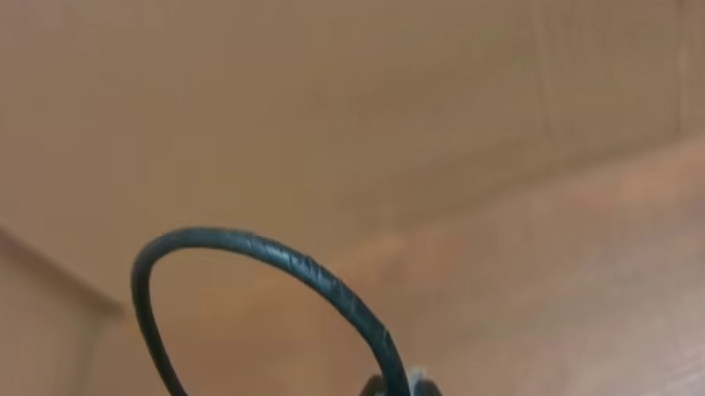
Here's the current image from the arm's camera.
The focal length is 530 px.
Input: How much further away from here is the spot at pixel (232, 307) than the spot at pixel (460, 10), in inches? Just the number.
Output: 9.7
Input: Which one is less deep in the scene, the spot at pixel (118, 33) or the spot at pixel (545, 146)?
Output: spot at pixel (118, 33)
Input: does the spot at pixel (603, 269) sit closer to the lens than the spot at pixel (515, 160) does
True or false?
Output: True
